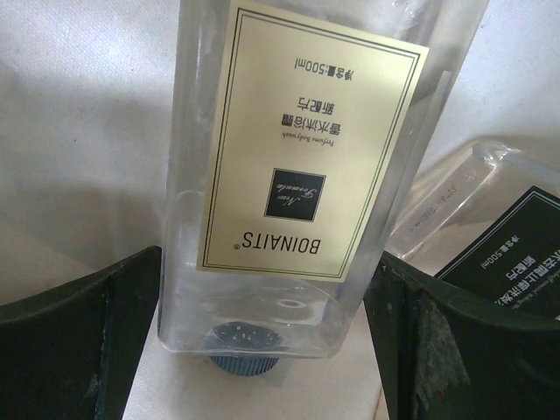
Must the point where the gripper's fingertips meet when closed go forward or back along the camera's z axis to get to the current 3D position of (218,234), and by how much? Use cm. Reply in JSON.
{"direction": "back", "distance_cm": 4.5}

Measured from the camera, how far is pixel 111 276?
0.102 metres

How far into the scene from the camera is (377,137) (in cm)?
9.5

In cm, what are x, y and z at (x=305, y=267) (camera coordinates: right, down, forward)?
(0.8, 1.8, 11.5)

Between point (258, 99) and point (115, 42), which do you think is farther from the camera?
point (115, 42)

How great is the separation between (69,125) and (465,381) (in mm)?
132

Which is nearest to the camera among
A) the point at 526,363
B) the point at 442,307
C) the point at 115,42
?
the point at 526,363

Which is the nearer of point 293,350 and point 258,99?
point 258,99

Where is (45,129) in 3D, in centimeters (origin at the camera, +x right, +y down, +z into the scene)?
(-7.6, -2.7, 11.0)

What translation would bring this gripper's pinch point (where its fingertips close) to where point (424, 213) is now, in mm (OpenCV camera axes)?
(72, -16, 3)

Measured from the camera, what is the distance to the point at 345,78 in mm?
87

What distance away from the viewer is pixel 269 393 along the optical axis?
6.23 inches

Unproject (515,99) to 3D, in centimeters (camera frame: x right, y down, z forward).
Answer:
(9.5, -4.6, 13.7)

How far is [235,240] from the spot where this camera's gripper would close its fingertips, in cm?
4.5

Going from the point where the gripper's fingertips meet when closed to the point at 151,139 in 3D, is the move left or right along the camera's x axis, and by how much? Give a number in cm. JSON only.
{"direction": "left", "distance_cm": 3.8}

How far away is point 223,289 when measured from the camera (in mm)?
118

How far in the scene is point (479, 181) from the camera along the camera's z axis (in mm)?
144

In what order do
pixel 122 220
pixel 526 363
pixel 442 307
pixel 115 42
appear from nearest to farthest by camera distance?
1. pixel 526 363
2. pixel 442 307
3. pixel 115 42
4. pixel 122 220

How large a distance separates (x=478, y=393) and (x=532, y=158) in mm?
114

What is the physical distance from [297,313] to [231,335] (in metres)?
0.027

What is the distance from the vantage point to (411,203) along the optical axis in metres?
0.156

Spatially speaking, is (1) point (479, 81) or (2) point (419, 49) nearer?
(2) point (419, 49)

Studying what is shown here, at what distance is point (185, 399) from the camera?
152 mm

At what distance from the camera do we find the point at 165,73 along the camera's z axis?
115 mm

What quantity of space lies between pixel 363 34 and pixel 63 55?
0.294ft

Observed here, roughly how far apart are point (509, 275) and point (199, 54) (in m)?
0.112

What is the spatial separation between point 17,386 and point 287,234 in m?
0.072
